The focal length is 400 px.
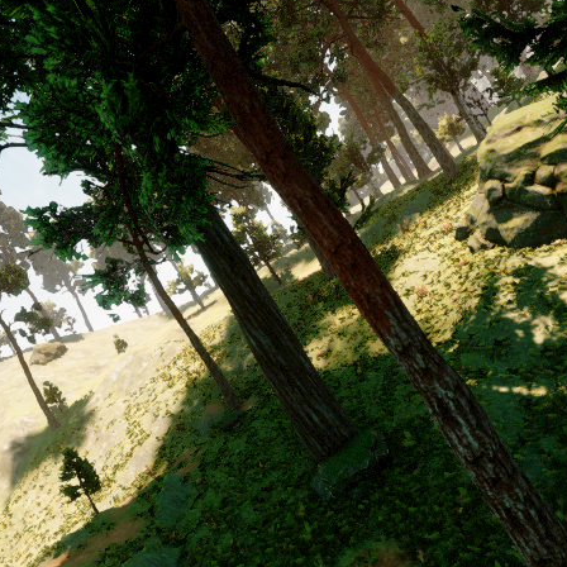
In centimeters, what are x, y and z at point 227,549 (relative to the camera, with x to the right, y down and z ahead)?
(-194, 913, 1286)

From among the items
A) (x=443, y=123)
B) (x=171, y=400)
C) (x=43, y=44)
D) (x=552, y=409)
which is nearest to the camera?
(x=43, y=44)

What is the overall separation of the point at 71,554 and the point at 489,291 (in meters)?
20.3

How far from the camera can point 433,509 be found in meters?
10.9

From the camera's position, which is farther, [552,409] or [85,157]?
[85,157]

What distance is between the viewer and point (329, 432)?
45.6 feet

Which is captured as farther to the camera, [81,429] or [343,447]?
[81,429]

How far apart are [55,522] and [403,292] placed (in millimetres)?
27706

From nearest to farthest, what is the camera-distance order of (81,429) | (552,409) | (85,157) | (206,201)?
(206,201), (552,409), (85,157), (81,429)

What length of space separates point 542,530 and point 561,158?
16126mm

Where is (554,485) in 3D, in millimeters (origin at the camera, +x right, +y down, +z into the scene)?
(6597, 5017, 10346)

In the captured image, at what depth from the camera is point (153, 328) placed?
228 feet

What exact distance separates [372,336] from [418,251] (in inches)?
255

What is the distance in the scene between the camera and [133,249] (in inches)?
1133

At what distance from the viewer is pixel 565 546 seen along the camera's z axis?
5.82 meters

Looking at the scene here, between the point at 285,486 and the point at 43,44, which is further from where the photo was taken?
the point at 285,486

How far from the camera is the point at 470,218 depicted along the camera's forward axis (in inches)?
876

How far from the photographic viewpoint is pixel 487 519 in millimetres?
9830

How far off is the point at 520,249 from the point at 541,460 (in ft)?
32.8

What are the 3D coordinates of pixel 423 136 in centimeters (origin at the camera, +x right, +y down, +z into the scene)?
(985, -1047, 3214)

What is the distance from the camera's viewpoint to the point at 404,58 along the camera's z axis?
66250 mm

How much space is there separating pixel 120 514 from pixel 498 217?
21.7 meters

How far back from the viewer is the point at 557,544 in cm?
579
